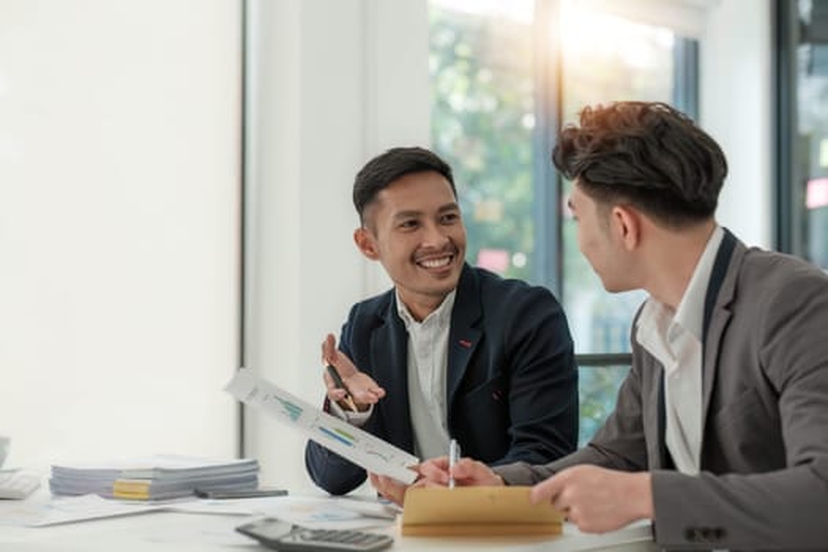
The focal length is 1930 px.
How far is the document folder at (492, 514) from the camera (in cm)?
237.0
